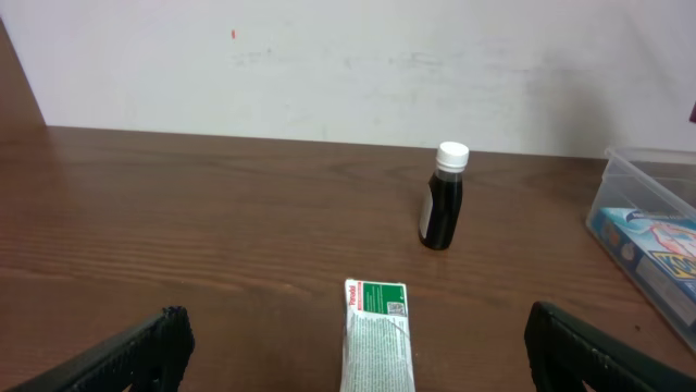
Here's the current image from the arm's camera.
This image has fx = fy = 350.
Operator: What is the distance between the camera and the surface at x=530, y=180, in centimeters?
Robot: 53.7 centimeters
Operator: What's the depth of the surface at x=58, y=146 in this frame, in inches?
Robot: 22.3 inches
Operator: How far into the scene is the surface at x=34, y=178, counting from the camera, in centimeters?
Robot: 48.0 centimeters
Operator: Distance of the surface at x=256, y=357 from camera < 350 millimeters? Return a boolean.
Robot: true
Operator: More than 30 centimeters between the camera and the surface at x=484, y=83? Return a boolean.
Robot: true
